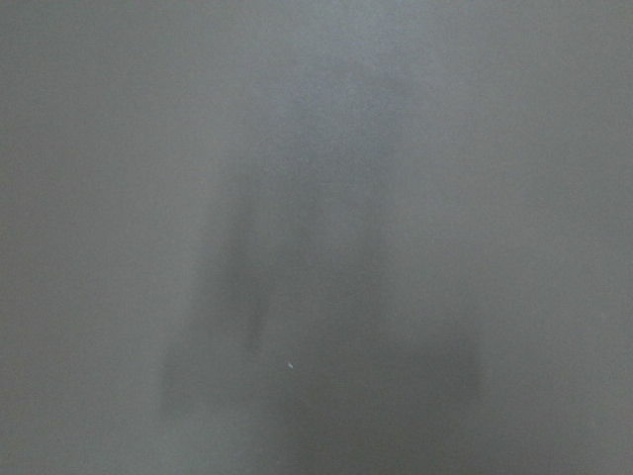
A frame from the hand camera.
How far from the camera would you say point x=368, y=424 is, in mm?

The camera is separated from point x=368, y=424 by 228 mm.

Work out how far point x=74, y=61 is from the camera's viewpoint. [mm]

Relative to the camera, point x=74, y=61 sits at a depth of 256 mm.

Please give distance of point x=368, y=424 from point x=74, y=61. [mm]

Between point x=368, y=424 and point x=74, y=61, the distance is 252 mm.

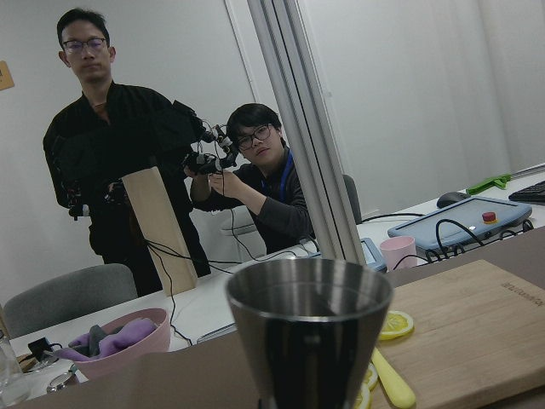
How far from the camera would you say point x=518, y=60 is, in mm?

The camera is separated from point x=518, y=60 by 2117 mm.

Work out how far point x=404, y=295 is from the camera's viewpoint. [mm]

Relative to the camera, point x=404, y=295 sits at a depth of 554 mm.

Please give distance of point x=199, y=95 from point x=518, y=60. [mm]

Between point x=199, y=95 and point x=518, y=60, the distance is 1783 mm.

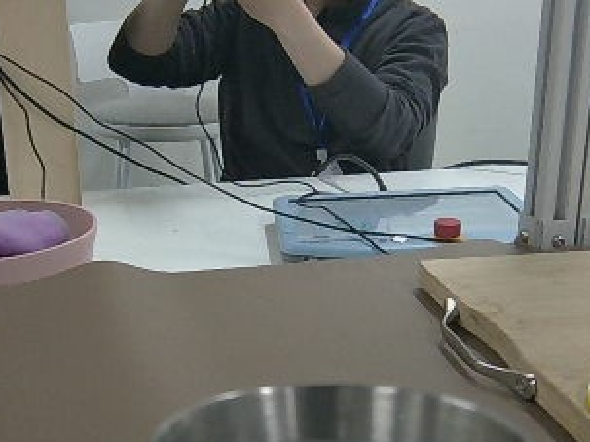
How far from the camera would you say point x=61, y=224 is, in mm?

The camera is separated from point x=61, y=224 by 777 mm.

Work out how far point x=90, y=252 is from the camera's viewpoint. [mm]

Relative to the camera, point x=90, y=252 sits at a depth of 774 mm.

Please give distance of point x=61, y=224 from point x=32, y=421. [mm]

Between point x=61, y=224 and point x=32, y=421, the distance is 364 mm.

